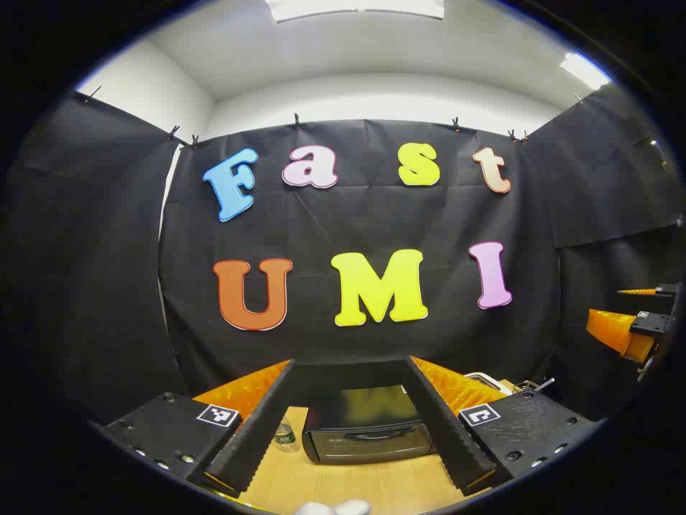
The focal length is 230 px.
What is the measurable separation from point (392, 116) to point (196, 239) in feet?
3.796

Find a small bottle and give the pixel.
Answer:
(285,437)

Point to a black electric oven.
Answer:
(367,424)

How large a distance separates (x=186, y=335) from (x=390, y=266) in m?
0.882

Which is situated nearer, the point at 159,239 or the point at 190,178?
the point at 159,239

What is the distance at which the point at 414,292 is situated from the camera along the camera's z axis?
2.630 ft

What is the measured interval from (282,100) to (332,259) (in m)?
1.129

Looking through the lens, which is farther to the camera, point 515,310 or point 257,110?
point 257,110

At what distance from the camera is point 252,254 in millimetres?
836

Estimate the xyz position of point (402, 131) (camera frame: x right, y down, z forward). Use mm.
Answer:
(265, -659, 877)

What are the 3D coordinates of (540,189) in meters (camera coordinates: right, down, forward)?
(0.851, -0.349, 0.667)

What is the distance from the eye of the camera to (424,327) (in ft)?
2.495

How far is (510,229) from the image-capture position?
2.435ft

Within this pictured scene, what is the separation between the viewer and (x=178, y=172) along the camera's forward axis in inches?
32.64

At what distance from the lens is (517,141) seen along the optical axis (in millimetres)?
727

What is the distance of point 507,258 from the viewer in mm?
753

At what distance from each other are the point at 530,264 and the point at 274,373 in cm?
101.0

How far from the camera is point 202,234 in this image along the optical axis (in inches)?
32.49
